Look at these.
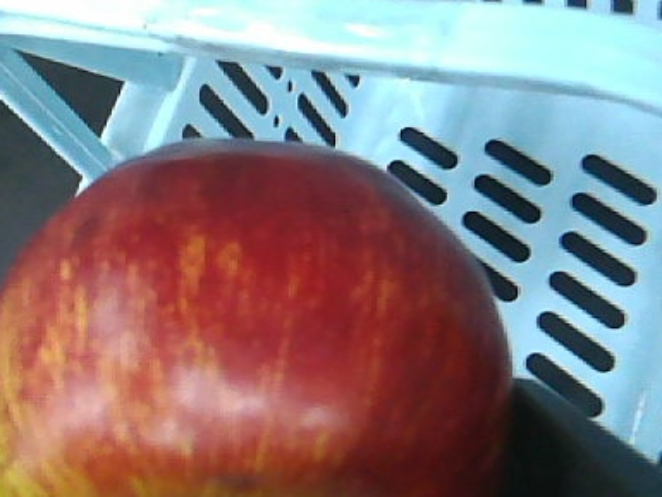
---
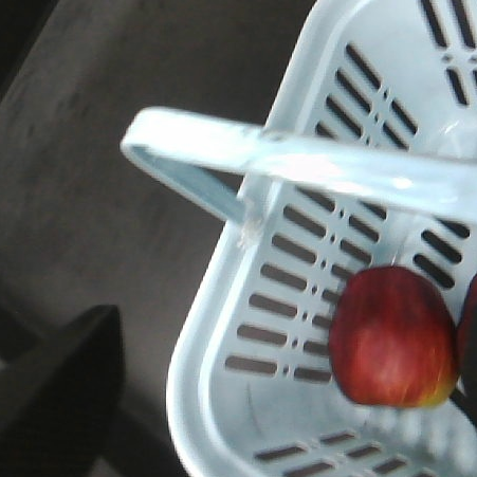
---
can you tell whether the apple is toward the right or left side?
right
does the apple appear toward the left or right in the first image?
left
